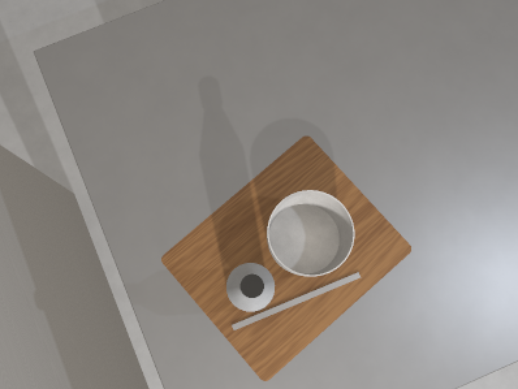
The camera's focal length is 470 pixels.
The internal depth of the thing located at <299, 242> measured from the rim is 69 millimeters.
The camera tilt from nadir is 13 deg.
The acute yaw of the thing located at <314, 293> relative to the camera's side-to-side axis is 23 deg.
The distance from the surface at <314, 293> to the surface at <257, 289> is 203 millimeters.
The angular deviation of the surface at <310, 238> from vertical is 90 deg.
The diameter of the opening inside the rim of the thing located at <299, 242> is 126 millimeters.
